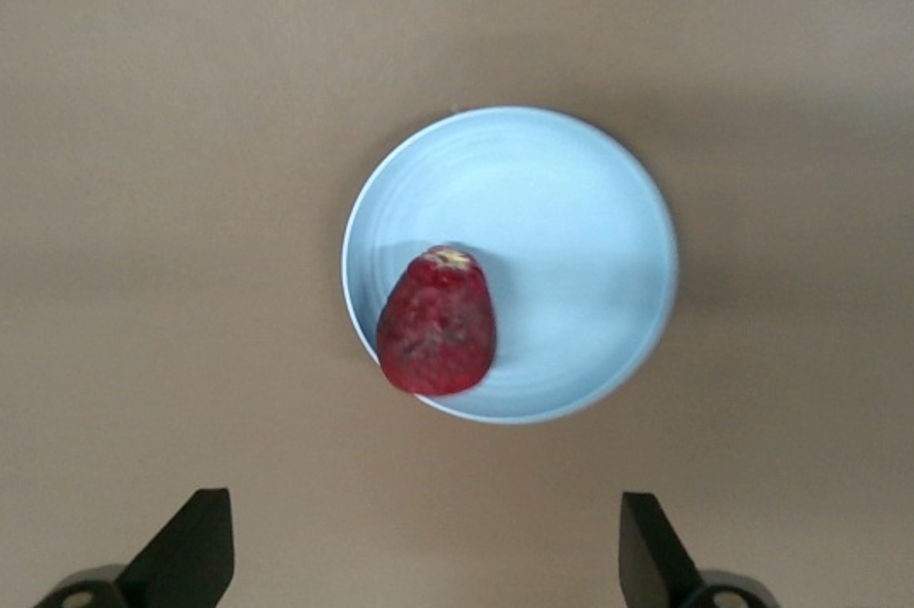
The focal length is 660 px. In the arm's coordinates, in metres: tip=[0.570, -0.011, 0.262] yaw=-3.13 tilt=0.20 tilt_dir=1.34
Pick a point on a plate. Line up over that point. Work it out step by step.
Plate: at (524, 188)
Where the gripper would land: (466, 288)
Gap right in the image ≈ 0.034 m
Gap up in the image ≈ 0.049 m
Image right, in the arm's axes = (cos(yaw), sin(yaw)) = (cos(-3.13), sin(-3.13)) = (-1.000, -0.012)
Image up, in the arm's axes = (-sin(yaw), cos(yaw)) = (0.012, -1.000)
Move = gap right × image right + gap up × image up = 0.034 × (-1.000, -0.012) + 0.049 × (0.012, -1.000) = (-0.033, -0.049) m
Target = tip + move = (0.570, -0.011) + (-0.033, -0.049) = (0.537, -0.060) m
Distance to move = √((-0.033)² + (-0.049)²) = 0.059 m
Lined up before the move (within 0.02 m)? 0.059 ≥ 0.02, so no
